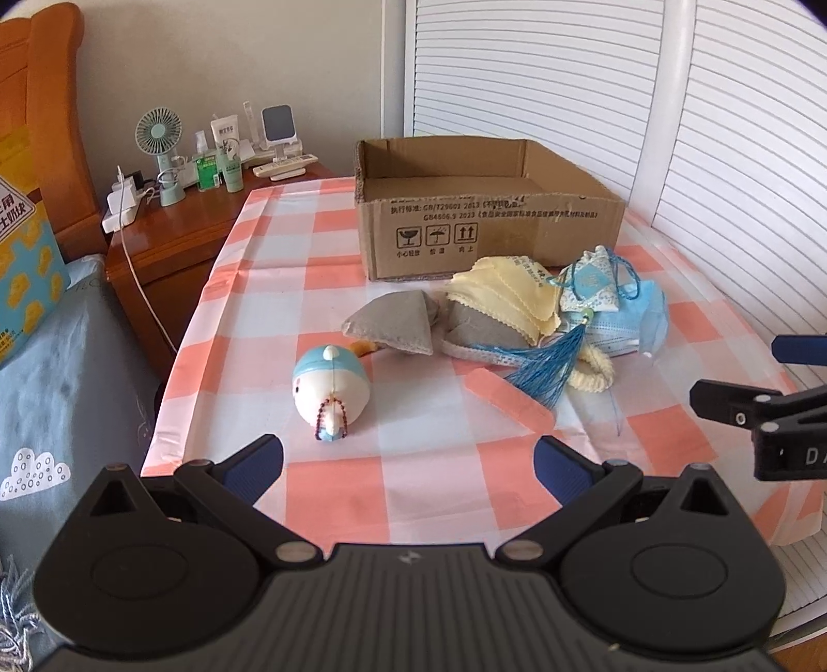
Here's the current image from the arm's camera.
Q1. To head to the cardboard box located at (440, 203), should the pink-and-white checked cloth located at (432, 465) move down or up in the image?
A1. Up.

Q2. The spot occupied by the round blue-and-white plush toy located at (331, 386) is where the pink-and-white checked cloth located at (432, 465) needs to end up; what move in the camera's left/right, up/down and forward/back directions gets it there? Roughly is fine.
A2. Left: 5 cm, up: 5 cm, back: 1 cm.

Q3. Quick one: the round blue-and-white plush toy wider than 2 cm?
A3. Yes.

